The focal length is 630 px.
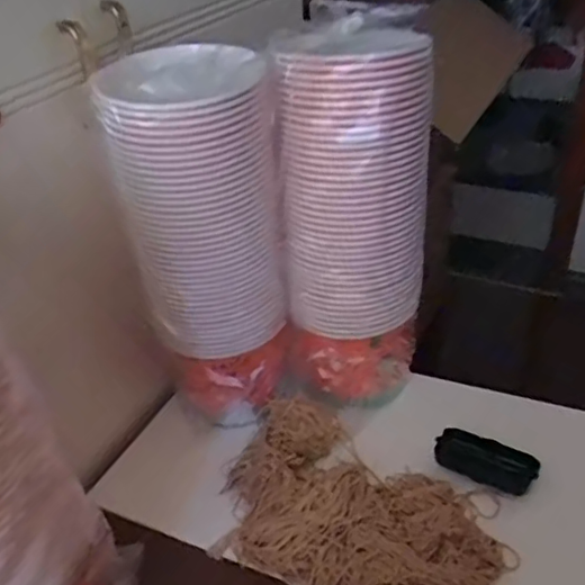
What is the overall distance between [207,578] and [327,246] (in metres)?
0.365

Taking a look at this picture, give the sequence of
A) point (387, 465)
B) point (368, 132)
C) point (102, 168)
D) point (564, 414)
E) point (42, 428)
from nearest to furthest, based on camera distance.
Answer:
point (42, 428) → point (368, 132) → point (102, 168) → point (564, 414) → point (387, 465)

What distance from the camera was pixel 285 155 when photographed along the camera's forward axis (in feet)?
2.102

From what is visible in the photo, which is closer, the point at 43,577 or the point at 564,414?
the point at 43,577

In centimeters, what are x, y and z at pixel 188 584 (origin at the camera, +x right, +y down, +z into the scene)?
(-10.5, 29.4, 63.0)

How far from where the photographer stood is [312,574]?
0.596 meters

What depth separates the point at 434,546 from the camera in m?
0.584

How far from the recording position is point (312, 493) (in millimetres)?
643

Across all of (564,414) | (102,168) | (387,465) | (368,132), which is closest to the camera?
(368,132)

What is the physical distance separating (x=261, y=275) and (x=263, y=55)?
21.8cm

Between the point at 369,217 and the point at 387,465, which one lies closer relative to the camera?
the point at 369,217

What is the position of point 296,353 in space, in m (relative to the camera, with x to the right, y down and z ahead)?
(0.005, 0.075, 0.767)

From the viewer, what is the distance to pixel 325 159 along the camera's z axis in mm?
625

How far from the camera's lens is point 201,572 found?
25.25 inches

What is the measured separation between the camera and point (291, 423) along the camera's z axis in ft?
2.395

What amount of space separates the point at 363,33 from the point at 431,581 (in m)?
0.523

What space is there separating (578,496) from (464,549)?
0.273m

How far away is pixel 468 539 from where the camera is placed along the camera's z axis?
60.6cm

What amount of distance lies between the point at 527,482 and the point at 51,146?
646mm

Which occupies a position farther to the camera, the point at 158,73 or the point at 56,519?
the point at 158,73

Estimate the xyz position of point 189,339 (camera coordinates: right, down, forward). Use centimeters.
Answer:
(-11.4, 5.2, 70.0)

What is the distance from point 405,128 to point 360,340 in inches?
9.63

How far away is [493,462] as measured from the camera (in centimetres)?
71.4
